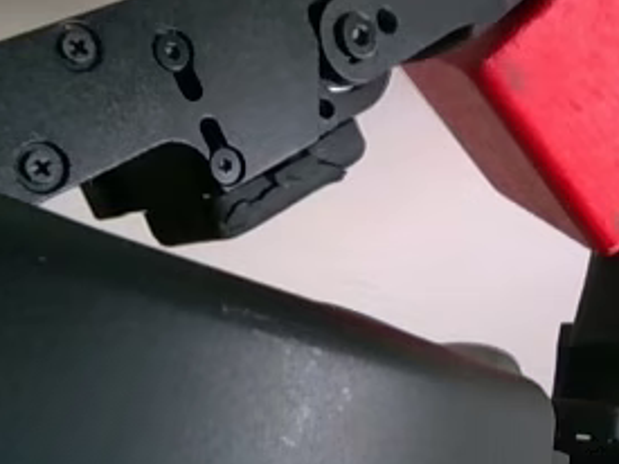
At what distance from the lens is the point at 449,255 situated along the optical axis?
0.357 meters

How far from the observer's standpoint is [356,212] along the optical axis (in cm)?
32.6

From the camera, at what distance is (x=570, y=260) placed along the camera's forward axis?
14.70 inches

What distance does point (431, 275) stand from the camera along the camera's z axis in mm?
372

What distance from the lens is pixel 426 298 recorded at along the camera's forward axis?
38.9cm

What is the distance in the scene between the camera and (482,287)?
38.5 cm

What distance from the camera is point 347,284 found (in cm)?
37.3
